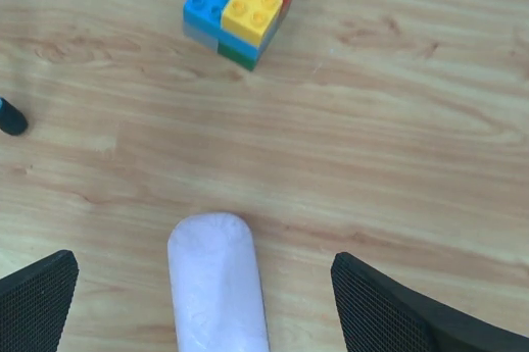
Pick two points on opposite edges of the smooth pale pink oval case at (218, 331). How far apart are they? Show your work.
Physical size ≈ 5.9 cm
Edges: (177, 337), (265, 326)
Size in pixels = √((265 − 177)² + (337 − 326)²) = 89 px
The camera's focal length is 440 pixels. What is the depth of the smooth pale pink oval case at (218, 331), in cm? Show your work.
Depth = focal length × physical size ÷ size in pixels = 440 × 5.9 ÷ 89 = 29.2 cm
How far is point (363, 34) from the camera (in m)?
0.362
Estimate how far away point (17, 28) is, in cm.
35.0
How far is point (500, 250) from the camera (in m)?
0.340
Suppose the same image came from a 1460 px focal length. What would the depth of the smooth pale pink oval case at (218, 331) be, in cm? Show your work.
Depth = focal length × physical size ÷ size in pixels = 1460 × 5.9 ÷ 89 = 96.8 cm
